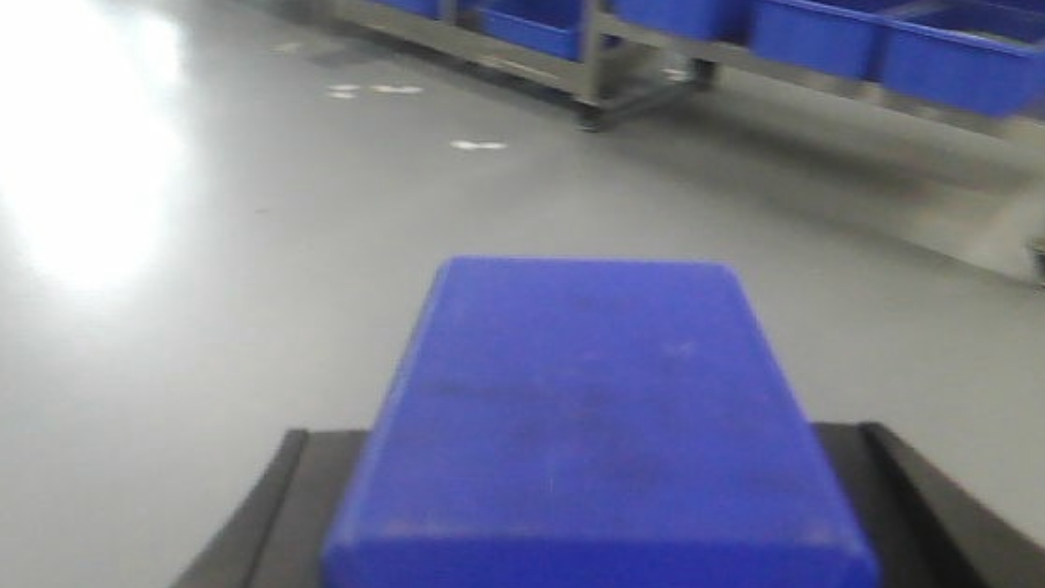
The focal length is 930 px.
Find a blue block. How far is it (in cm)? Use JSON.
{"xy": [594, 521], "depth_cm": 7.6}
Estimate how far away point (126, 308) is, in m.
1.902
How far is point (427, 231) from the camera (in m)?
2.257
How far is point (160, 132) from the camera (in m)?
2.632
